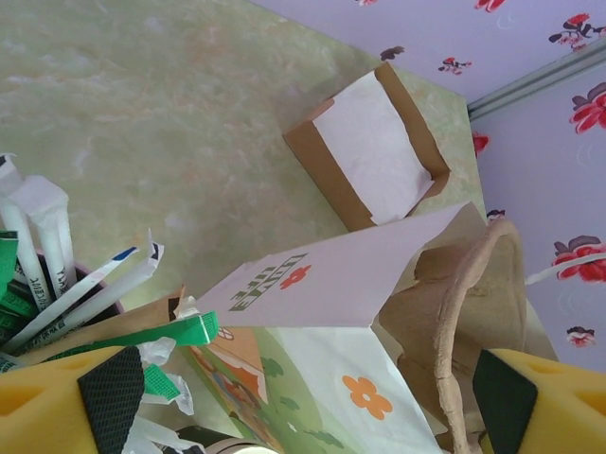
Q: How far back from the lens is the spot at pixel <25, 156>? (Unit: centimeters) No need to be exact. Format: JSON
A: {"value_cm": 31}
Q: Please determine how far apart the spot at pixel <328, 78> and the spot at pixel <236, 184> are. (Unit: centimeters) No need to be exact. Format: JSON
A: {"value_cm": 24}
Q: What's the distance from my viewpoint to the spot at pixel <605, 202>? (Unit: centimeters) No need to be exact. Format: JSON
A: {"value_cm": 65}
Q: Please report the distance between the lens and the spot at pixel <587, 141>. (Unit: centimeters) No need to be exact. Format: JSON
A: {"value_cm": 68}
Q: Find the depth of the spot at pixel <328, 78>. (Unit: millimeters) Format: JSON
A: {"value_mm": 553}
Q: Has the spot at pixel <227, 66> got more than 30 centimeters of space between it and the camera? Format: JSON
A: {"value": true}
